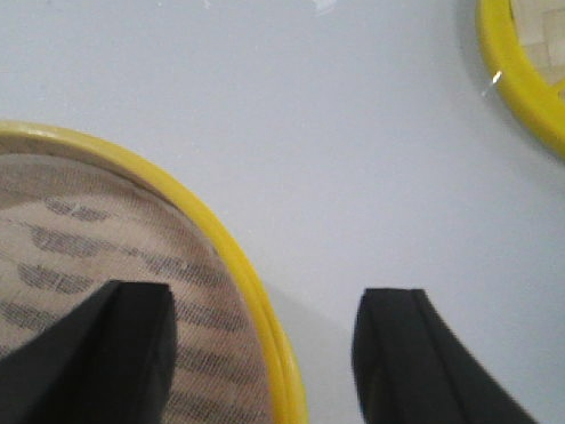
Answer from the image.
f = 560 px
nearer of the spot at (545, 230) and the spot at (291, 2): The spot at (545, 230).
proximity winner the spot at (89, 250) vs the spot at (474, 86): The spot at (89, 250).
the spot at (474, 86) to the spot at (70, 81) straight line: 25.2 cm.
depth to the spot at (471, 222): 31.6 cm.
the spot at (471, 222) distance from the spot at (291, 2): 18.2 cm.
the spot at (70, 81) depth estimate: 35.4 cm.
